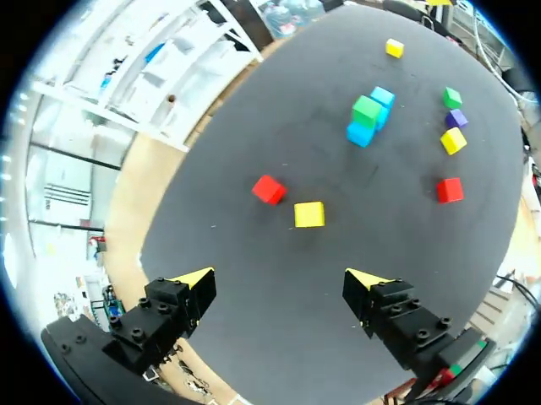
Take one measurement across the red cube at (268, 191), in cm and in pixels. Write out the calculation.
True span ≈ 3.4 cm
Edge pixels: (261, 200), (277, 181)
Span in pixels = √((277 − 261)² + (200 − 181)²) = 25 px
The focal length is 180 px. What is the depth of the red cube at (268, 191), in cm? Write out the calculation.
Depth = focal length × true span / span in pixels = 180 × 3.4 / 25 = 24.5 cm
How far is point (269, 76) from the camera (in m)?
0.309
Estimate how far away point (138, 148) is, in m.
1.782
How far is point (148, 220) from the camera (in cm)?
144.3
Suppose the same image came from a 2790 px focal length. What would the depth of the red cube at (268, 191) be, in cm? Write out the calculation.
Depth = focal length × true span / span in pixels = 2790 × 3.4 / 25 = 379.4 cm
